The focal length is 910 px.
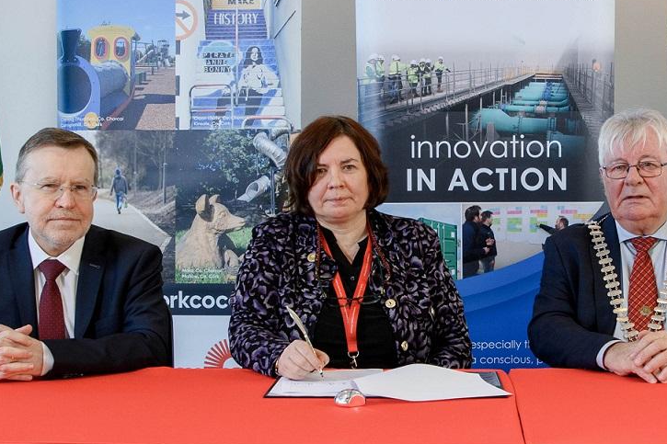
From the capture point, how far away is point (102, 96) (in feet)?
13.2

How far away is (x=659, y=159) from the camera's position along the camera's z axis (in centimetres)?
224

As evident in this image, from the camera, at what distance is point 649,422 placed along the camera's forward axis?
1536 mm

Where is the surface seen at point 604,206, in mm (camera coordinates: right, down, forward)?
(1092, -63, 3550)

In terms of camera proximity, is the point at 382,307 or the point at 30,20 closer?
the point at 382,307

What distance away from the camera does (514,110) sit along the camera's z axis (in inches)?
143

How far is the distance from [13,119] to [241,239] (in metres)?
1.39

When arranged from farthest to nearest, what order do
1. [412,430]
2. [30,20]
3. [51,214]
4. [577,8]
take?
[30,20], [577,8], [51,214], [412,430]

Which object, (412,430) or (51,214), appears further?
(51,214)

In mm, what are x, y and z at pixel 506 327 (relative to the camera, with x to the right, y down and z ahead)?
(715, 439, 3697)

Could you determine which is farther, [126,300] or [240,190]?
[240,190]

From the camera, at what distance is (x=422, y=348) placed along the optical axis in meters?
2.46

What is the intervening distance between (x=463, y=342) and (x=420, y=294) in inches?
7.1

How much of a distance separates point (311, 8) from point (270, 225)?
2027mm

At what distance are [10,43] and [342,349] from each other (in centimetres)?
288

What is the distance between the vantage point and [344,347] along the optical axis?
243 cm

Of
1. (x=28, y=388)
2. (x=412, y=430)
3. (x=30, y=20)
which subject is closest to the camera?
(x=412, y=430)

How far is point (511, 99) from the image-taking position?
3.64 meters

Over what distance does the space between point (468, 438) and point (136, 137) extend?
9.18 feet

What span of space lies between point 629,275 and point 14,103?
327cm

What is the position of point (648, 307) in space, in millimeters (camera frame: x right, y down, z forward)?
(815, 223, 2267)

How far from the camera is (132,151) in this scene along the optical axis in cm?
400

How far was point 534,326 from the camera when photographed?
2275mm
